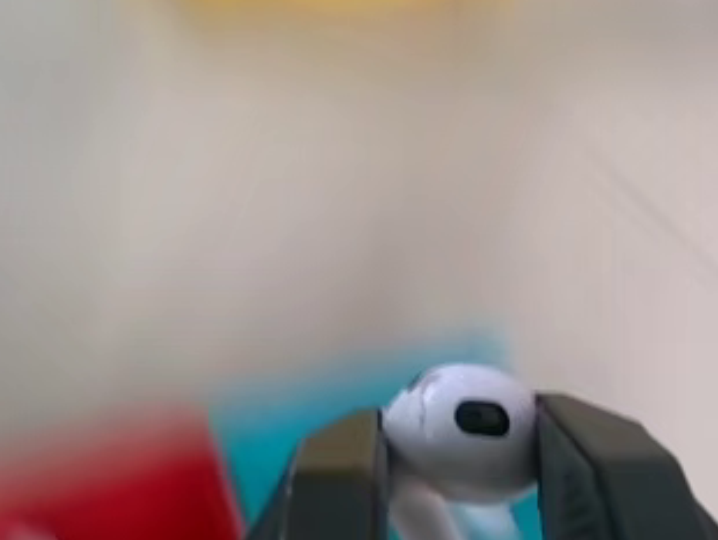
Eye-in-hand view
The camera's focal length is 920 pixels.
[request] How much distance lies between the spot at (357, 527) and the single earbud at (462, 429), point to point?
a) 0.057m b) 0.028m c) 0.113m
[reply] b
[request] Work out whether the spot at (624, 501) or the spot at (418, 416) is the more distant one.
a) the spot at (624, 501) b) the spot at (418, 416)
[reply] b
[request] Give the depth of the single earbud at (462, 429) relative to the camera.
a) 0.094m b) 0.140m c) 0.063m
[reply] a
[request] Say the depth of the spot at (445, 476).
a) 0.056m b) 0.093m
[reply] b
